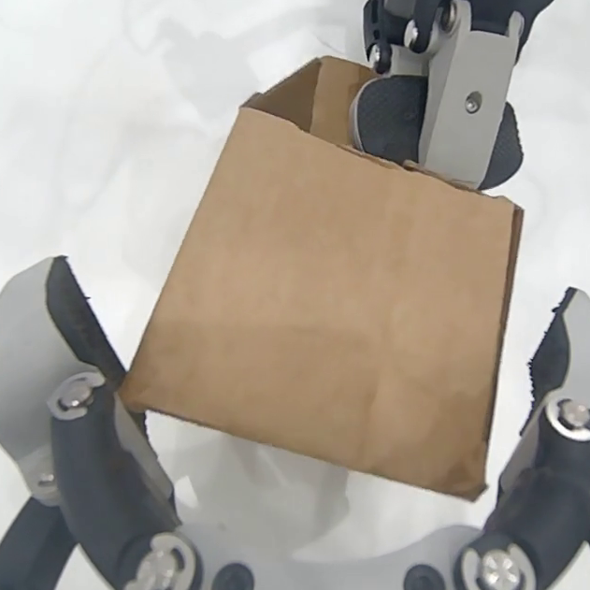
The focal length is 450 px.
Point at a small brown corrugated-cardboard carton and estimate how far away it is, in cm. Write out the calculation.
Pixel: (330, 313)
Edges: (192, 221), (506, 308)
Apparent size = sqrt((506 - 192)^2 + (308 - 221)^2) = 326 px
Actual size: about 8.3 cm
Depth = focal length * actual size / apparent size = 450 * 8.3 / 326 = 11.5 cm
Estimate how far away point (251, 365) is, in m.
0.10
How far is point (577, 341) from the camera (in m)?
0.10
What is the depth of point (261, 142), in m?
0.12
